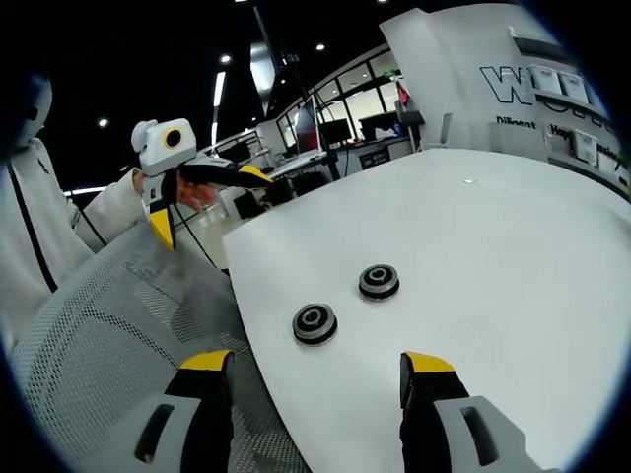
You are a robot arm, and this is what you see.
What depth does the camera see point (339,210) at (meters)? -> Approximately 0.45 meters.
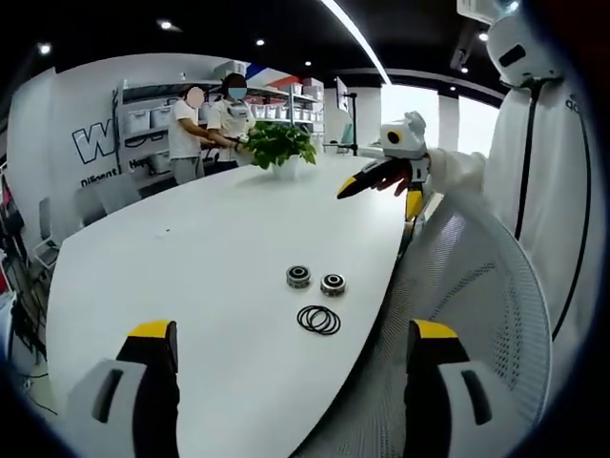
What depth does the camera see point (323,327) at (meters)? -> Approximately 0.26 meters.
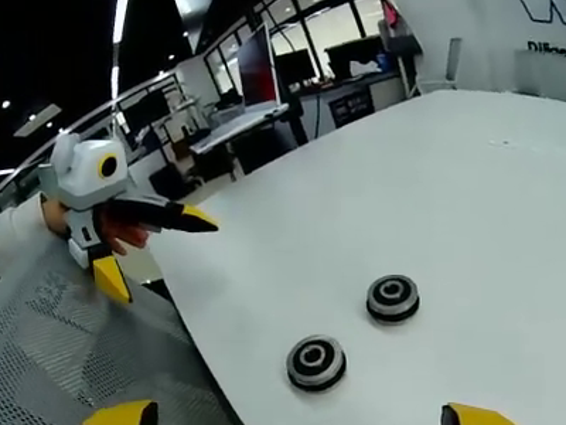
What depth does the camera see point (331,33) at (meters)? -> Approximately 3.21 meters.
